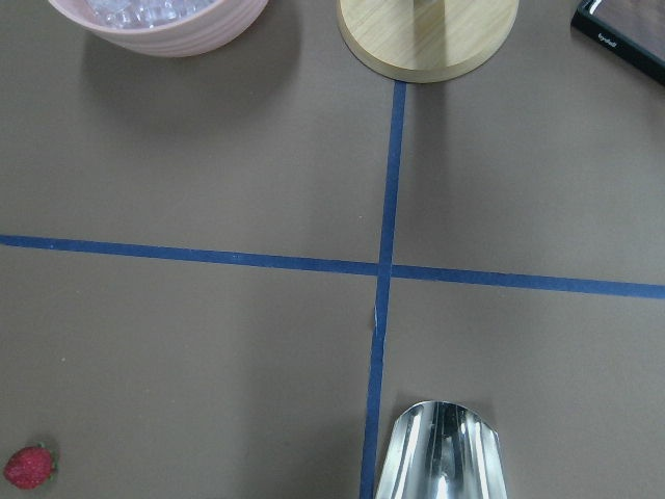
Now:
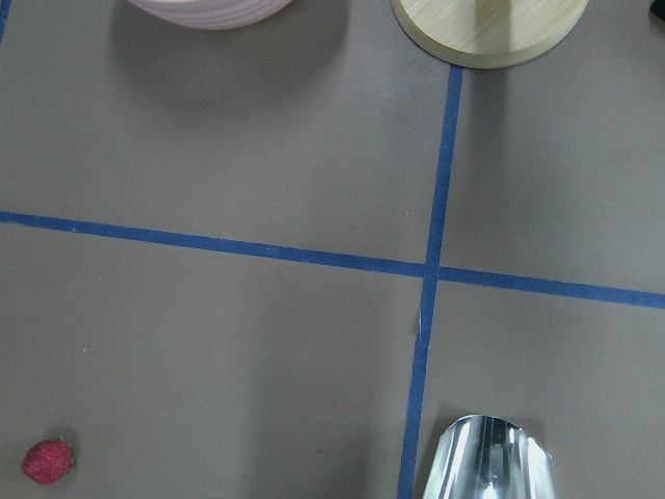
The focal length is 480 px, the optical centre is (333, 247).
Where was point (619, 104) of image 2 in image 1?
[548, 110]
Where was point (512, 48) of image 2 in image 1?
[449, 63]
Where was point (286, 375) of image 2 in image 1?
[253, 374]
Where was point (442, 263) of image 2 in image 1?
[394, 262]
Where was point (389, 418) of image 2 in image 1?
[350, 408]
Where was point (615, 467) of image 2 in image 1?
[561, 443]
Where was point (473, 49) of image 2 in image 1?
[414, 65]
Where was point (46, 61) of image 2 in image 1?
[23, 92]
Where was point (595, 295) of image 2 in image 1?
[534, 284]
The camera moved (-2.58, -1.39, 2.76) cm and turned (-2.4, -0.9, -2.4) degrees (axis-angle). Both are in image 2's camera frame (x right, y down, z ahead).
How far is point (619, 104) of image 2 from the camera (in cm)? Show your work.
Match in image 1: (548, 110)
Lens distortion: small
With the camera's turn undone = (548, 110) rotated by (2.4, 0.9, 2.4) degrees = (566, 96)
Shift in x = 566 - 619 = -53 px
Pixels from centre = 566 - 333 = 233 px
Depth = (focal length · move right - pixels from centre · move ahead) / shift = (480 · (-2.58) - 233 · 2.76) / (-53) = (-1238.4 - 643.08) / (-53) = -1881.48 / (-53) = 35.5 cm
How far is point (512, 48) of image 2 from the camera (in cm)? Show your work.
Match in image 1: (449, 63)
Lens distortion: small
With the camera's turn undone = (449, 63) rotated by (2.4, 0.9, 2.4) degrees = (467, 44)
Shift in x = 467 - 512 = -45 px
Pixels from centre = 467 - 333 = 134 px
Depth = (focal length · move right - pixels from centre · move ahead) / shift = (480 · (-2.58) - 134 · 2.76) / (-45) = (-1238.4 - 369.84) / (-45) = -1608.24 / (-45) = 35.7 cm
